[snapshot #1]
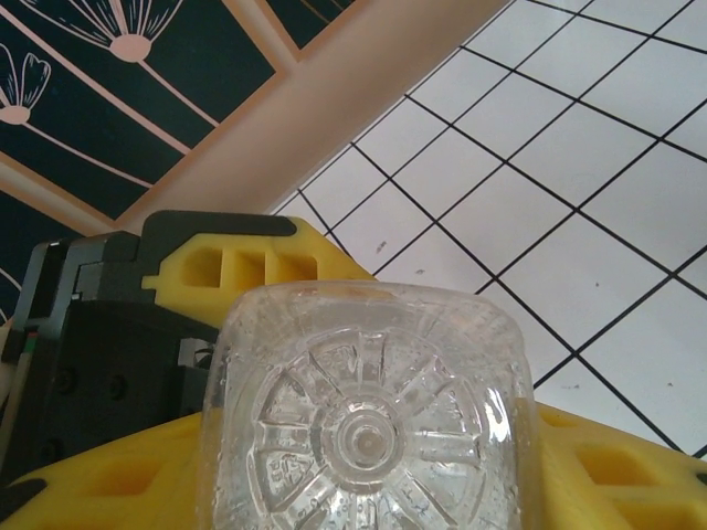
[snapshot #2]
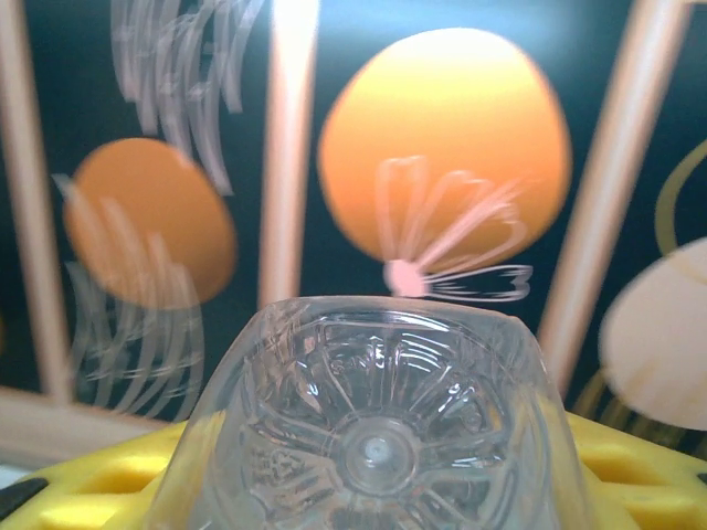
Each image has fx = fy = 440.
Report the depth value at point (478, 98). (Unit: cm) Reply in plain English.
Roughly 45 centimetres from the viewpoint.
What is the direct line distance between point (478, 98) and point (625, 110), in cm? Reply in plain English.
Around 14 centimetres.
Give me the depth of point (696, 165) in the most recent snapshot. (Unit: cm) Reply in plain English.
Somewhere near 44 centimetres.
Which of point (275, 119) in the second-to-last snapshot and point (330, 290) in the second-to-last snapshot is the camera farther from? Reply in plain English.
The more distant is point (275, 119) in the second-to-last snapshot.
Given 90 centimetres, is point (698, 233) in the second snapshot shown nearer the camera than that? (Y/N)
Y.
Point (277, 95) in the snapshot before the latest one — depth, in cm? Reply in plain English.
Depth: 60 centimetres.
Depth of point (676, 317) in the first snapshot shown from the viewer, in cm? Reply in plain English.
Close to 34 centimetres.
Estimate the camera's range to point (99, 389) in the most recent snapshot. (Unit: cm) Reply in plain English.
Somewhere near 67 centimetres.
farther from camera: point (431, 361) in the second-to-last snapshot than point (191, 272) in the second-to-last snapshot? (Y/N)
N.
